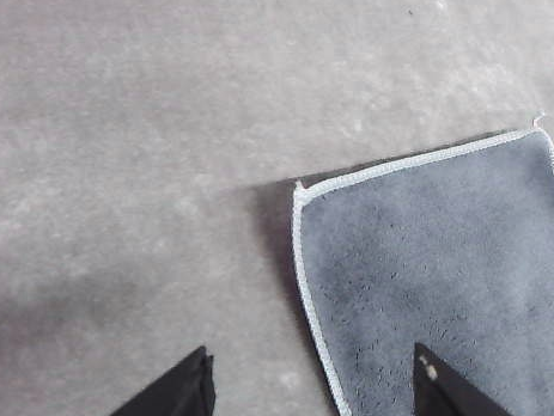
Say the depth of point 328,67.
Approximately 12.9 inches.
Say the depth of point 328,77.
Approximately 12.7 inches.
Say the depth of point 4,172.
Approximately 8.4 inches.
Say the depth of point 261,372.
Approximately 9.1 inches.
